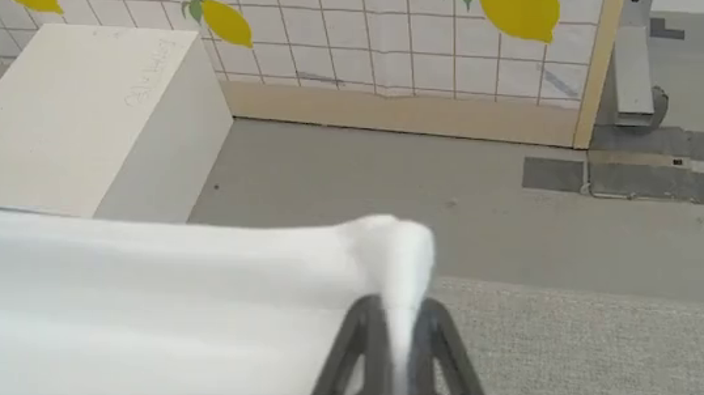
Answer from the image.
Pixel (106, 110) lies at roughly 73.6cm from the camera.
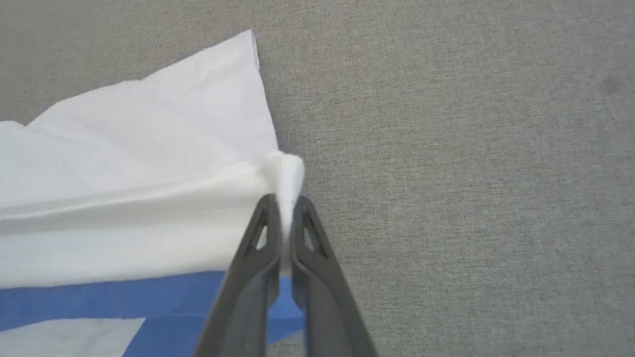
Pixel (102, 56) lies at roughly 27.5cm from the camera.
